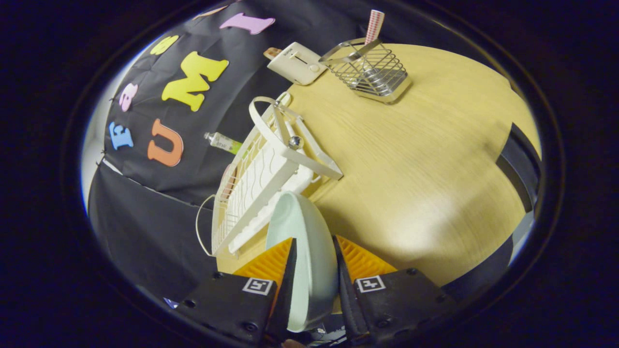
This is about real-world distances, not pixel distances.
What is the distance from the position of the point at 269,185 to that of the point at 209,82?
0.709 metres

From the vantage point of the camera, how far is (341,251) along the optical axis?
0.106 metres

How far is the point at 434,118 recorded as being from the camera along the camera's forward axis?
12.5 cm

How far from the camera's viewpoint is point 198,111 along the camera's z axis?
1.719ft

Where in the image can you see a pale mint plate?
(302, 241)

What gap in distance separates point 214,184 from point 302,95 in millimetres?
831

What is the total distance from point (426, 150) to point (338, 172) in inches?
4.24

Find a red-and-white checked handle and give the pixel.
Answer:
(374,25)

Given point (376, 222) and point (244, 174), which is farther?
point (244, 174)

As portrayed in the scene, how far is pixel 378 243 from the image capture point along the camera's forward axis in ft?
0.417

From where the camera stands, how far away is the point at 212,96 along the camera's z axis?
0.500 m

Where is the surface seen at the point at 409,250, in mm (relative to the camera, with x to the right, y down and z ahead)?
(84, 73, 102)

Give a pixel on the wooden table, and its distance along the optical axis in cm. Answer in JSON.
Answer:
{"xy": [411, 160], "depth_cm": 13.6}

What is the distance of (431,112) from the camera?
0.129 meters

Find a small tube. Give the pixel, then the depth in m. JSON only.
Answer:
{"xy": [223, 142], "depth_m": 0.490}

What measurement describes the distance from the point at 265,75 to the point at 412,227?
0.759 meters

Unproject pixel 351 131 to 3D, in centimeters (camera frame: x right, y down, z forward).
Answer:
(5.5, -7.8, 21.3)

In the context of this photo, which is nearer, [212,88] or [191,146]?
[212,88]

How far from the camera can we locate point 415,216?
0.114 meters

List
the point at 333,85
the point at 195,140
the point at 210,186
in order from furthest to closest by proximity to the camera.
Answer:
the point at 210,186, the point at 195,140, the point at 333,85

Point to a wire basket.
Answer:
(374, 72)

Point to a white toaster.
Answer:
(296, 62)

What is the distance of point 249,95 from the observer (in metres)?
0.569
